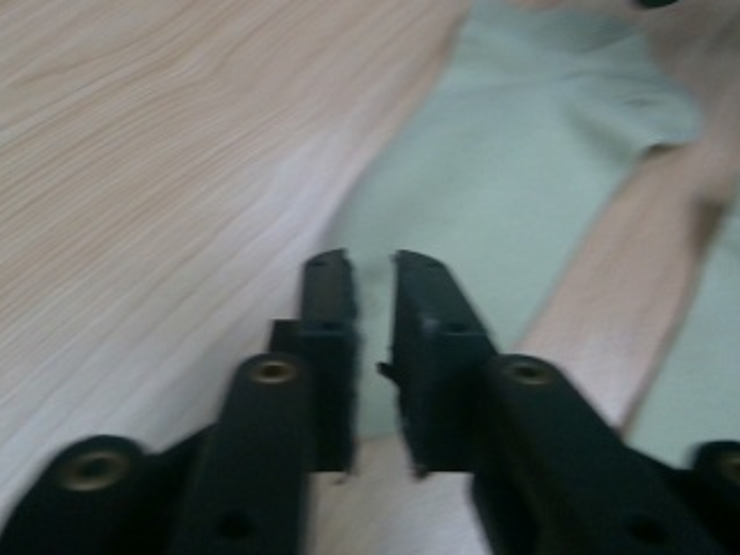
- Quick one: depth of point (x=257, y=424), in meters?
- Roughly 0.062 meters.
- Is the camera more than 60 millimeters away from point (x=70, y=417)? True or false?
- True.
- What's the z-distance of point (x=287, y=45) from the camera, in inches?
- Roughly 7.8 inches.
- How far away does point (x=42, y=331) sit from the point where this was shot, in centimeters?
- Roughly 13.6 centimeters.
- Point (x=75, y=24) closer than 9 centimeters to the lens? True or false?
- False.
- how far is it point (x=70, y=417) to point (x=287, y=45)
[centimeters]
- Roughly 15.5 centimeters.
